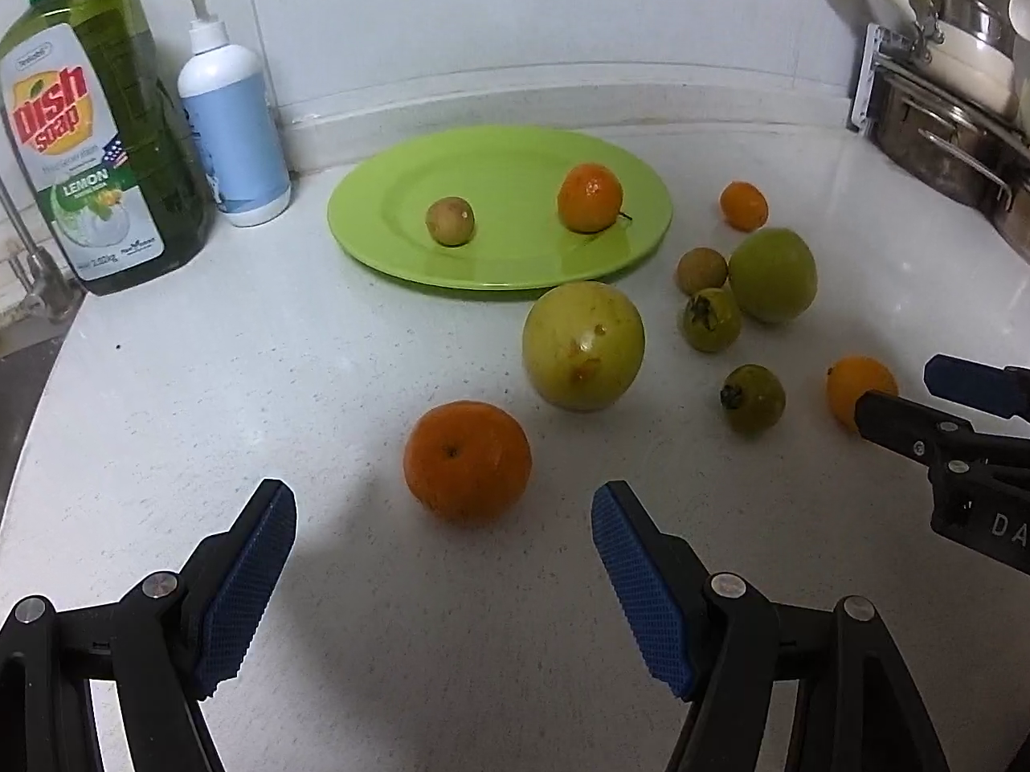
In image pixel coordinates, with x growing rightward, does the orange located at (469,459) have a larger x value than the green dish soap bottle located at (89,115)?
Yes
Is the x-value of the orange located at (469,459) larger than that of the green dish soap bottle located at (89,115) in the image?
Yes
